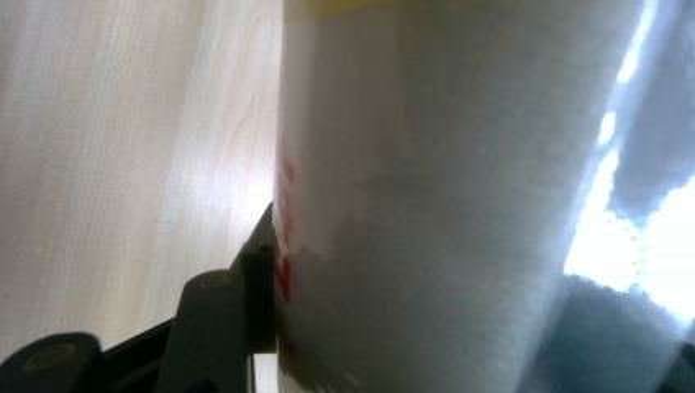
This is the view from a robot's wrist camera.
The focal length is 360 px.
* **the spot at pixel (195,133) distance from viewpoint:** 21 cm
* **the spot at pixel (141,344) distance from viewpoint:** 7 cm
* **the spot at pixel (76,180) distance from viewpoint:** 14 cm
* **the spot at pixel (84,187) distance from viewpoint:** 15 cm
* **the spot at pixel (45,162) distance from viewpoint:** 13 cm
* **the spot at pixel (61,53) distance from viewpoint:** 13 cm
